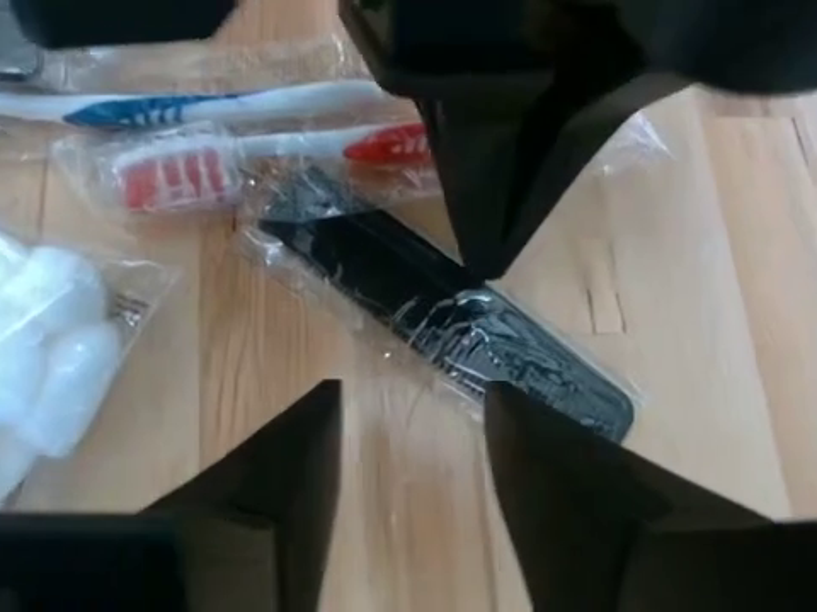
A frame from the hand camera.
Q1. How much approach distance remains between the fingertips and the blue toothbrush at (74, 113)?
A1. The blue toothbrush at (74, 113): 7.6 cm.

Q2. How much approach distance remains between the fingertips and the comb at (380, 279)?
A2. The comb at (380, 279): 6.3 cm.

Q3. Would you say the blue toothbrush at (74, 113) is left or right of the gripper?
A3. Left, no doubt.

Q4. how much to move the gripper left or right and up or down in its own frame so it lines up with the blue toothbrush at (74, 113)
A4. Move the gripper 9.6 cm to the left and 5.3 cm up.

